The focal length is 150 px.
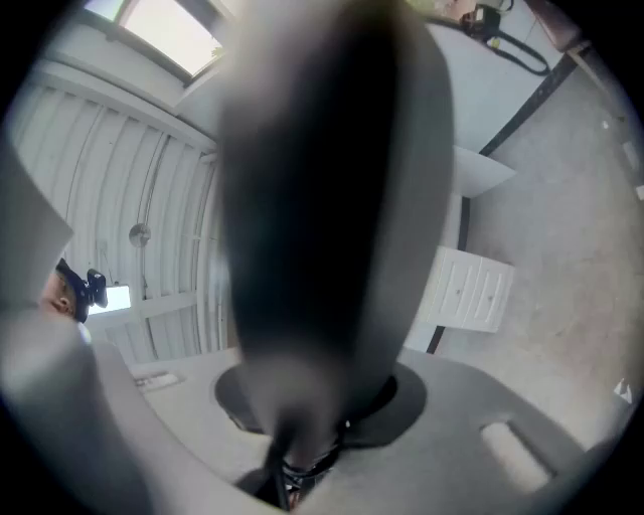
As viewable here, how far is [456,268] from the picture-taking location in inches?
23.60

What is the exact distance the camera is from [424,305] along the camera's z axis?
25.70 inches

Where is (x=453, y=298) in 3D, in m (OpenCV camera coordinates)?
(0.638, 0.195, 0.605)

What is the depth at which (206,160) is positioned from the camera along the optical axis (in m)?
1.401

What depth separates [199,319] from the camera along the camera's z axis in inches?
61.47

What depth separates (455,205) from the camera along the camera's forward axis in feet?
3.306

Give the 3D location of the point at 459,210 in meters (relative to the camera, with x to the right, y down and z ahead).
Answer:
(1.139, -0.404, 0.997)

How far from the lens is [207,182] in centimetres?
156.7

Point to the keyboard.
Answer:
(157, 381)

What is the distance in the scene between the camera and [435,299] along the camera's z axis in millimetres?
634

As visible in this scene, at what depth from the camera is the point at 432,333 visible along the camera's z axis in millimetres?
1158
